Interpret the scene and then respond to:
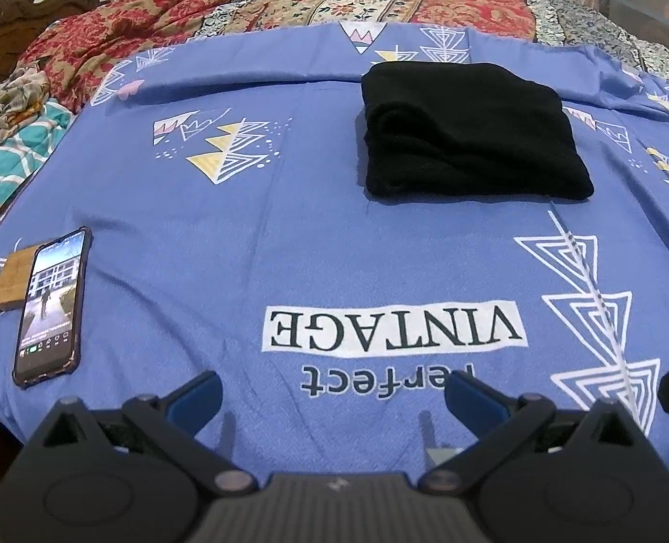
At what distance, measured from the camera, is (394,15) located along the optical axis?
1.602 feet

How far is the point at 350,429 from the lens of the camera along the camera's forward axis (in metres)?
0.169

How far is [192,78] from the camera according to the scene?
49.7 cm

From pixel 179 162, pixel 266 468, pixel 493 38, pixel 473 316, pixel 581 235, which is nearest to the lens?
pixel 266 468

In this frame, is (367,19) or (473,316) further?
(367,19)

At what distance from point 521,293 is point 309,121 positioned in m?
0.299

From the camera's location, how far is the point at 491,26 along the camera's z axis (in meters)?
0.471

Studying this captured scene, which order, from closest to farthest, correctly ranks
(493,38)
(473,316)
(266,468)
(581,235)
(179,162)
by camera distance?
(266,468) → (473,316) → (581,235) → (179,162) → (493,38)

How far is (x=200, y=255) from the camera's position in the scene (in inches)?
10.08

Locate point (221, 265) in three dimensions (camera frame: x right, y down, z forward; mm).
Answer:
(-82, -5, 249)

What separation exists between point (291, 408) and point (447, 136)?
223mm

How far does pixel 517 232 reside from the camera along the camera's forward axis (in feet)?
0.809

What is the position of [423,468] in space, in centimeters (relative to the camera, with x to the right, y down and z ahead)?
(4.3, 9.6, 15.1)

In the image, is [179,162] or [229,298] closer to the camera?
[229,298]

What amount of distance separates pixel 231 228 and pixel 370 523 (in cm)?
25.5

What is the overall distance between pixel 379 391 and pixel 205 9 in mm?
845

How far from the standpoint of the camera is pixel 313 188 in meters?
0.300

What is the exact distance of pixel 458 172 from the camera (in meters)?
0.263

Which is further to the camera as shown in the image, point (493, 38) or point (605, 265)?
point (493, 38)

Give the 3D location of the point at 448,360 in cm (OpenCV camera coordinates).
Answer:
(6.4, 5.0, 18.8)

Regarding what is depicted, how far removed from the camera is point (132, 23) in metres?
0.586

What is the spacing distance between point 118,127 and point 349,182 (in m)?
0.438

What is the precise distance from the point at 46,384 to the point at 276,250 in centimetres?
20.8
